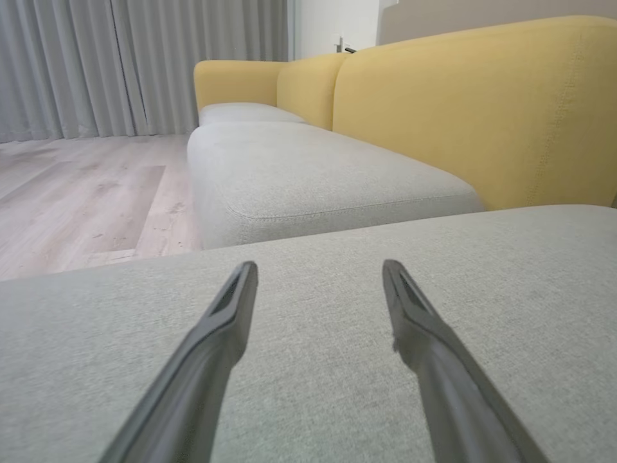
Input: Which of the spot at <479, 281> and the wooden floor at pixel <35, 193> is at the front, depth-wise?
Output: the spot at <479, 281>
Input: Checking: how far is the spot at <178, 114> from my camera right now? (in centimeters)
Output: 326 cm
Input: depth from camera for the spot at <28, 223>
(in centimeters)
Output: 126 cm
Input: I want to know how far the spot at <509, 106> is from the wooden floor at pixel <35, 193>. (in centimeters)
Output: 202 cm
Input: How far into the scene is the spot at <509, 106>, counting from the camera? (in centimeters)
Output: 64 cm
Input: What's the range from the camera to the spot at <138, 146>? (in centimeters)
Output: 269 cm
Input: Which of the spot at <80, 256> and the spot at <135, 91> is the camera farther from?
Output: the spot at <135, 91>
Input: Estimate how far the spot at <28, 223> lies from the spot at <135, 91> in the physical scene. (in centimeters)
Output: 229 cm
